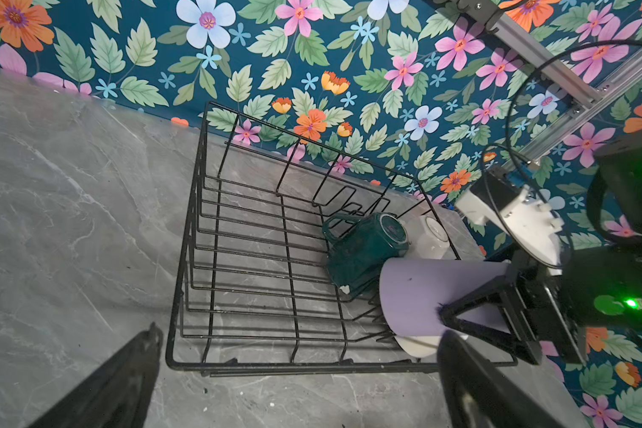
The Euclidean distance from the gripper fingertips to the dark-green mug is 0.314 m.
